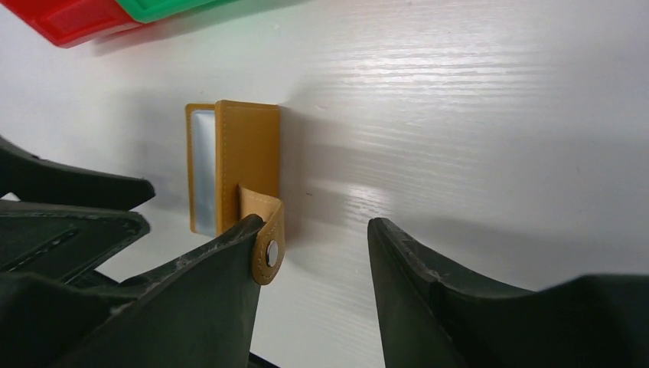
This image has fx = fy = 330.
[request] Estimate the camera's range to the point at (550, 25). Report lengths in millimeters.
[reply] 145mm
[request] Need depth of the point at (20, 124) from the camera. Report lengths in millimeters.
[reply] 419mm
[request] Guess how far the point at (347, 136) is from the lens. Report lengths in millimeters.
[reply] 201mm
[request] What's the camera's distance to the point at (385, 184), in millimeters?
[reply] 194mm
[request] Distance of the point at (521, 146) from the lens, in millimeters?
[reply] 157mm
[request] Out of the point at (114, 65) and the point at (578, 206), which one is the farther away?
[reply] the point at (114, 65)
